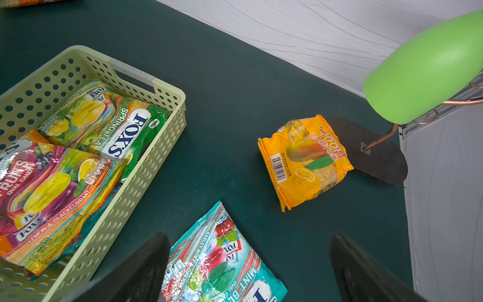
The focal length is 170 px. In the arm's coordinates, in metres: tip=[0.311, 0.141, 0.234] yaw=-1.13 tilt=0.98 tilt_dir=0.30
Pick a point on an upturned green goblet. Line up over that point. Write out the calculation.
Upturned green goblet: pixel (429, 68)
Going straight down, the gripper lands at: (221, 245)
Error right in the image ≈ 0.194 m
Error up in the image ≈ 0.157 m
Image right, in the arm's axes = (cos(yaw), sin(yaw)) = (cos(-1.13), sin(-1.13)) = (0.427, -0.904)
Image up, in the arm's axes = (-sin(yaw), cos(yaw)) = (0.904, 0.427)
Move = error right · image right + error up · image up = 0.194 · (0.427, -0.904) + 0.157 · (0.904, 0.427) = (0.225, -0.108) m
Goal = tip + move = (0.311, 0.141) + (0.225, -0.108) = (0.536, 0.033) m
Distance to move = √(0.225² + (-0.108)²) = 0.250 m
Lined up before the move (within 0.02 m)? 0.250 ≥ 0.02, so no
